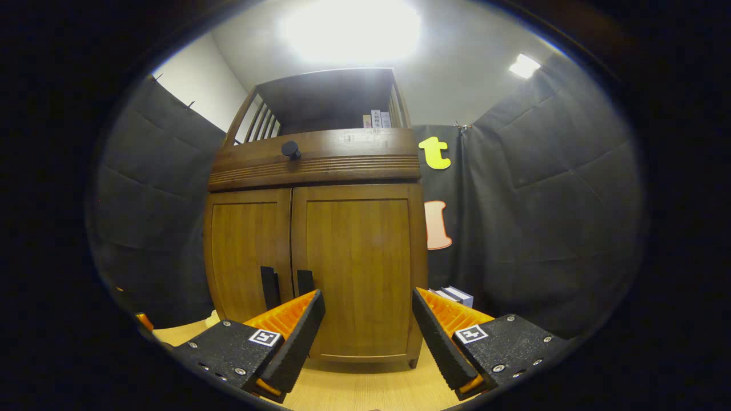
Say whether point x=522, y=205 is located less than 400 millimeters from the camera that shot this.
No
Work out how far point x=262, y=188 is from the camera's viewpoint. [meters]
0.382 meters
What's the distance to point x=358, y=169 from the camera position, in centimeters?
37.4 centimeters
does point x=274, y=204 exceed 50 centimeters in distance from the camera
No
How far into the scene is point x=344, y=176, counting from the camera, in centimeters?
36.9 centimeters
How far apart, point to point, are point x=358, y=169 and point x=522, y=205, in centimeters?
72.7 centimeters
